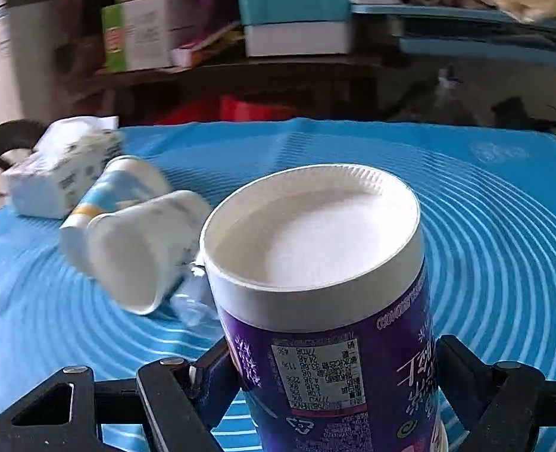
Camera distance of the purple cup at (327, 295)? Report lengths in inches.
approximately 3.3 inches
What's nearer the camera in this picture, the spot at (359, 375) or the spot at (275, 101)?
the spot at (359, 375)
